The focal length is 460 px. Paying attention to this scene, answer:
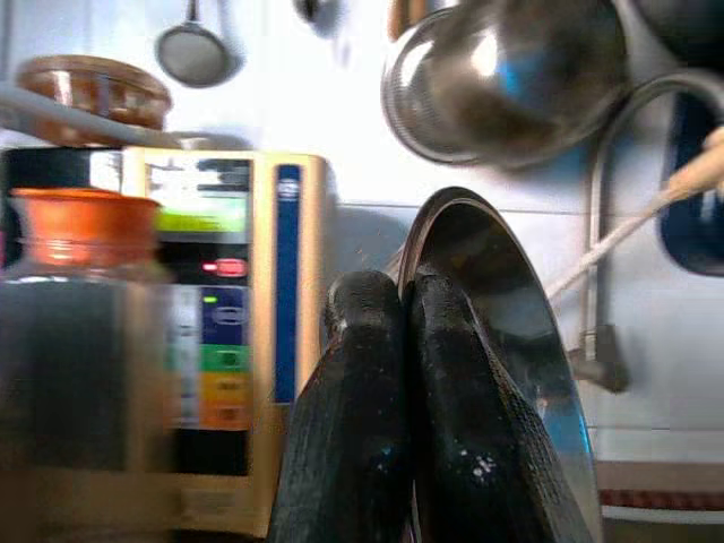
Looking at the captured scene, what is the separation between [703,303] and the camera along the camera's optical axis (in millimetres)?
505

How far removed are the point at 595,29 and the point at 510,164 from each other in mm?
124

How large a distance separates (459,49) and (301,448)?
0.405m

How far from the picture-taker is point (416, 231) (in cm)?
12.4

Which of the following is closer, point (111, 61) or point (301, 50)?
point (111, 61)

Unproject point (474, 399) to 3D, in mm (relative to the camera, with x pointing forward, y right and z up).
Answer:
(62, 15, -17)

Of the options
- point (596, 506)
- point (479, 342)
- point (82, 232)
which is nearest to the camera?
point (479, 342)

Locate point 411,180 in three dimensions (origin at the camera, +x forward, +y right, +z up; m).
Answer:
(0.485, 0.050, 0.098)

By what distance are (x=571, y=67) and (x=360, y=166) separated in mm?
217

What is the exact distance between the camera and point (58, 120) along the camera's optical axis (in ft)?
1.067

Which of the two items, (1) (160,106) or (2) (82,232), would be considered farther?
(1) (160,106)

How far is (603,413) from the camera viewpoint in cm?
50.3

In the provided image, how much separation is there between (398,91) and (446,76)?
0.060m

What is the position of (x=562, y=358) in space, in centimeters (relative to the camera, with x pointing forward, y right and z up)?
(22.9, 10.0, -4.3)

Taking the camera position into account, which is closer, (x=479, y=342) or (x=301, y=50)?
(x=479, y=342)

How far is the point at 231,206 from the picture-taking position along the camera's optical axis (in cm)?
31.4

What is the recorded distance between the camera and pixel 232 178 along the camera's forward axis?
1.031ft

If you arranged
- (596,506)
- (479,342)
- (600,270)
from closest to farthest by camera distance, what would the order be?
(479,342), (596,506), (600,270)

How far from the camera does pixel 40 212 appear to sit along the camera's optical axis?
24.7 centimetres

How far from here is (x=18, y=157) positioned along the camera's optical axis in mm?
338

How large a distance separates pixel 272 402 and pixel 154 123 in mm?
278

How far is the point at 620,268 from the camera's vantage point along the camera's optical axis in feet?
1.633

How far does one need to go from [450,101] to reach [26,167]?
0.345 m
